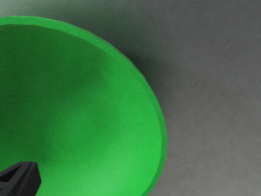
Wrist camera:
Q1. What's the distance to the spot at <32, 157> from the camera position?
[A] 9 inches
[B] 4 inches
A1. [A]

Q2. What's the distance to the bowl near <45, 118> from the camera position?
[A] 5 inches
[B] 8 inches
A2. [B]

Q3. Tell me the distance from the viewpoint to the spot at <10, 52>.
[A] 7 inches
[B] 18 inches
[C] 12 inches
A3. [A]

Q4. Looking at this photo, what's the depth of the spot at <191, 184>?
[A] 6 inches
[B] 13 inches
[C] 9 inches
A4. [C]

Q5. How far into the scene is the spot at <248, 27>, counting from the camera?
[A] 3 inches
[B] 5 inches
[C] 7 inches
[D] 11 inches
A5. [C]

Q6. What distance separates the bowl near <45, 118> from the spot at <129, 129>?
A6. 2 inches.

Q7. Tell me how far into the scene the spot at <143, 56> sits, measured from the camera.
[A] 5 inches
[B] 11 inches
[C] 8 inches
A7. [C]

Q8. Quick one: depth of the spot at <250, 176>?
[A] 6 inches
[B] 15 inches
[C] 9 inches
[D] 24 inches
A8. [C]

